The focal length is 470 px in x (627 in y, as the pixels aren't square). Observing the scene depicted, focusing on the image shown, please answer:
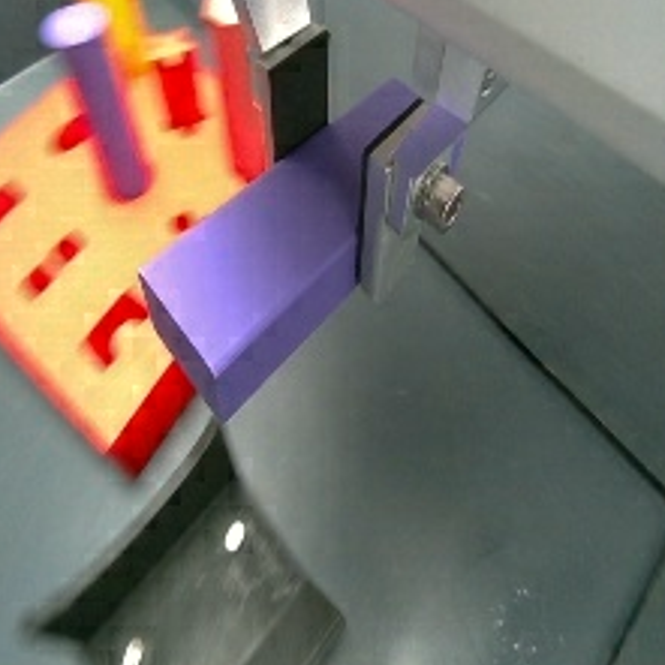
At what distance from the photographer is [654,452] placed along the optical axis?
323 mm

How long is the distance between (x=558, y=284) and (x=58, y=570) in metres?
0.37

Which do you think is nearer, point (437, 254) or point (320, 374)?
point (320, 374)

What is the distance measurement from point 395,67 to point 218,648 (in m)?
0.35

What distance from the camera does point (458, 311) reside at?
1.245ft

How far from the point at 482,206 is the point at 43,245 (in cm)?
33.1

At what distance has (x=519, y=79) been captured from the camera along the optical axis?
0.220ft

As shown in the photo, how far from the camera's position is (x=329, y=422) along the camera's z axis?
340mm

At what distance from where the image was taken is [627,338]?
324 mm

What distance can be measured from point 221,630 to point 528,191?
0.31 metres

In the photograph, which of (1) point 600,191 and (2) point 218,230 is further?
(1) point 600,191

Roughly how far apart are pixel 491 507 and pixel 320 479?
11.6 centimetres

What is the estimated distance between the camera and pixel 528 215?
1.149 ft

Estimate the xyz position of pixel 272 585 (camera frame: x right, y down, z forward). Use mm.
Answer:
(-37, 117, 291)

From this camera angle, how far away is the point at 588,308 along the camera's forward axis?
13.18 inches

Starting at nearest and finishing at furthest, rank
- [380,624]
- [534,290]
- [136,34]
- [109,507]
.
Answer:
[380,624] < [109,507] < [534,290] < [136,34]

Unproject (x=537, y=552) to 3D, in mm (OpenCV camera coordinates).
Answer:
(133, 107, 311)

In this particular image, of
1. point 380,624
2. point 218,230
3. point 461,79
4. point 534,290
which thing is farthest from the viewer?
point 534,290

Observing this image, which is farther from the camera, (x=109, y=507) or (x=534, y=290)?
(x=534, y=290)

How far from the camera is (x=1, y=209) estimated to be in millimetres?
358

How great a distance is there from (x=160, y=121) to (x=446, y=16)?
365mm

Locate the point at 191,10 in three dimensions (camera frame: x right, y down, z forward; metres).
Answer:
(-0.163, -0.278, 0.523)

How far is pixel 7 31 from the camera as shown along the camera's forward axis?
1.494ft
